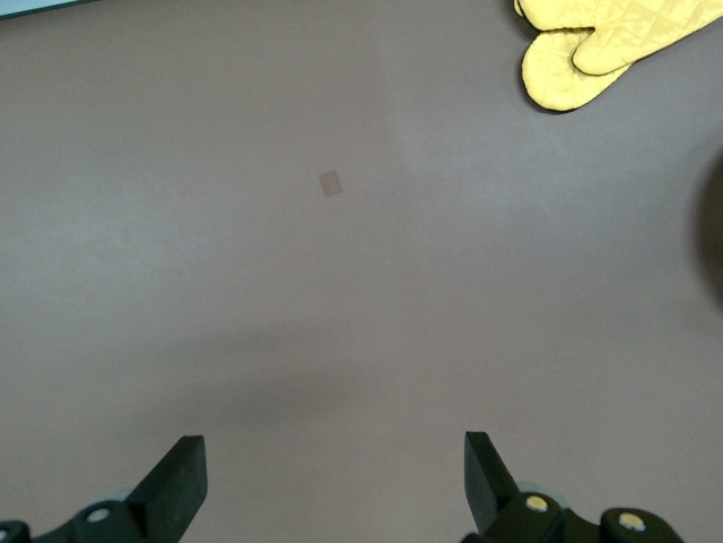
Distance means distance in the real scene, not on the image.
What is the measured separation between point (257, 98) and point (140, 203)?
20.5 centimetres

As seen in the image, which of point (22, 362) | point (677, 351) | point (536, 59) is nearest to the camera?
point (536, 59)

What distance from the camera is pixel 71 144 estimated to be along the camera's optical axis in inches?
22.46

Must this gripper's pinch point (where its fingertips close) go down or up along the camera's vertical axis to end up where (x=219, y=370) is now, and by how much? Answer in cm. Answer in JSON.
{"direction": "down", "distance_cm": 6.4}

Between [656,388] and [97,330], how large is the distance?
2.447ft

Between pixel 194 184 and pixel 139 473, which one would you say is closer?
pixel 194 184

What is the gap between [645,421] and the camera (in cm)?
56.7

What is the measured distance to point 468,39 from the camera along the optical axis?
536mm

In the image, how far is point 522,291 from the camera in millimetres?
559

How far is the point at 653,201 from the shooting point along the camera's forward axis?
0.54m

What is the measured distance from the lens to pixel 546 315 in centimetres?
56.0

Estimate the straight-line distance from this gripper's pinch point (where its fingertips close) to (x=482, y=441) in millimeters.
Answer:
55

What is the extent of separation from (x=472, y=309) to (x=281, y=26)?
1.414 ft

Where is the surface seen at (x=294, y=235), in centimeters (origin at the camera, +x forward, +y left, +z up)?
(56.6, 9.1, 5.2)

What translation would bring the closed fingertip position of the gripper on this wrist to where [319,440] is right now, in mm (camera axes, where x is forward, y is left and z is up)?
(425, 52, -159)

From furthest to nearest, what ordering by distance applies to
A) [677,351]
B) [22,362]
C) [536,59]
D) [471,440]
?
[22,362] → [677,351] → [536,59] → [471,440]

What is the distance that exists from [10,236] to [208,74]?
1.137 ft

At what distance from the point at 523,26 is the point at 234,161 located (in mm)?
396

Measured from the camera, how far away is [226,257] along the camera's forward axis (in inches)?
22.58

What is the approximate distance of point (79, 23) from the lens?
55.6 centimetres

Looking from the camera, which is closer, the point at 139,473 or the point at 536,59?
the point at 536,59

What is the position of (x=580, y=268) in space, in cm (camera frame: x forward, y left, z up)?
(55.3, -27.3, 1.0)

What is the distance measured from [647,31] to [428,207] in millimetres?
323

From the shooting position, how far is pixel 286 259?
0.57 metres

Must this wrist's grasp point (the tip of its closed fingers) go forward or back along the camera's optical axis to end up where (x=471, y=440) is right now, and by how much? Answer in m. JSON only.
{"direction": "back", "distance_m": 0.023}

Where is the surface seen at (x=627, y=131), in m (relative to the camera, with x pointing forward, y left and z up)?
(0.536, -0.324, 0.178)

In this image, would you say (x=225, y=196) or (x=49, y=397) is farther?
(x=49, y=397)
